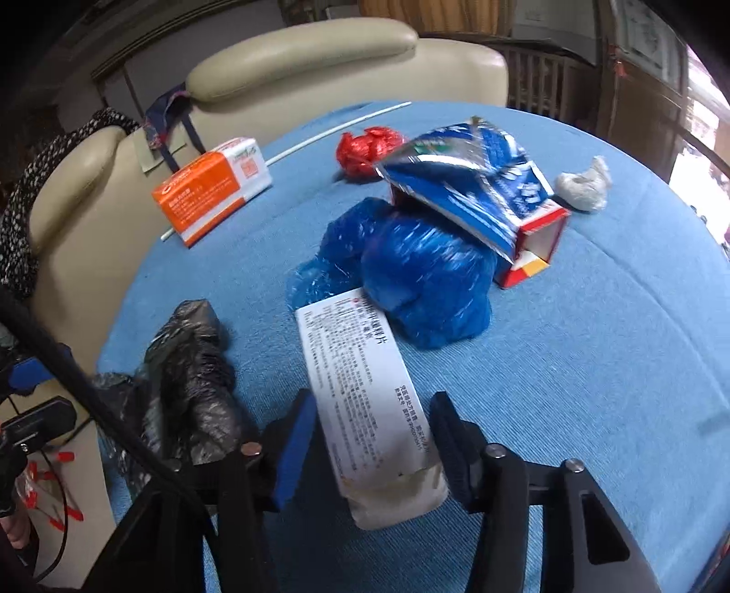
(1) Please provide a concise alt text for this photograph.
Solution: Gripper around a printed box on a cluttered table
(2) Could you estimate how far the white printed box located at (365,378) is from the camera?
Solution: From the viewpoint of this photo, the white printed box located at (365,378) is 12.5 centimeters away.
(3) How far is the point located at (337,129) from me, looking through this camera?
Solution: The estimated depth of the point located at (337,129) from the camera is 41.5 centimeters.
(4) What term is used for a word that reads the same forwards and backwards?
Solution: Such a word is called a palindrome.
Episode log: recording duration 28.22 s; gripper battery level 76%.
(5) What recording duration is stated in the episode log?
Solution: 28.22 s
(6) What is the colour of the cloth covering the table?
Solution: The cloth covering the table is blue.
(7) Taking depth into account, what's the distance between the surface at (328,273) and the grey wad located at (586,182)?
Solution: The vector from the surface at (328,273) to the grey wad located at (586,182) has a length of 24.5 centimeters.
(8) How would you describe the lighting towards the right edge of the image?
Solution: A bright, overexposed area appears at the upper right edge, while the surrounding room is dimmer.
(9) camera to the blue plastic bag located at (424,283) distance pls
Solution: In this image, the depth of the blue plastic bag located at (424,283) is roughly 12.2 centimeters.
